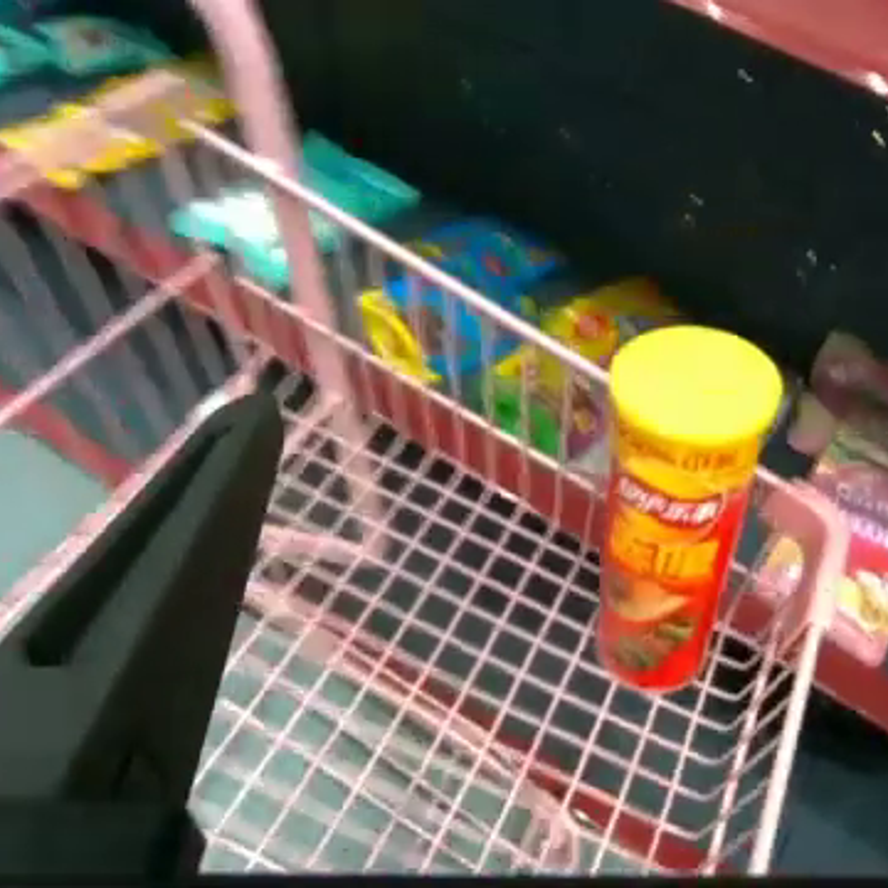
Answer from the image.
Can you tell how far the yellow lid at [696, 381] is from the camera? Round it. Spell it out.
Answer:
Thirteen inches.
gripper aperture needed for the yellow lid at [696, 381]? Round it. Spell it out.
Answer:
Three inches.
